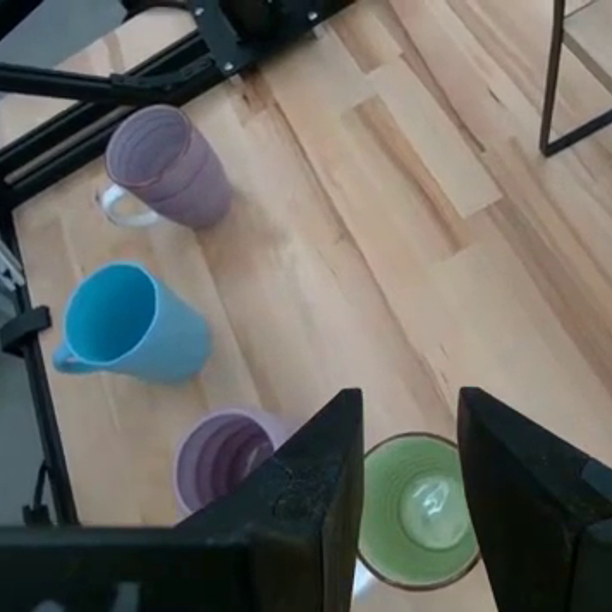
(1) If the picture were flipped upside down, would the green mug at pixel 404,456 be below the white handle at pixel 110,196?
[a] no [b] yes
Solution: a
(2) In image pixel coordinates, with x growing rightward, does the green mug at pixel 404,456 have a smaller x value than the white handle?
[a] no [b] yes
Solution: a
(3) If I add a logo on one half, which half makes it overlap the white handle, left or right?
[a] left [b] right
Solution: a
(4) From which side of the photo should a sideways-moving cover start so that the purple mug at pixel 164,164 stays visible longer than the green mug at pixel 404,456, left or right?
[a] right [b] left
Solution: a
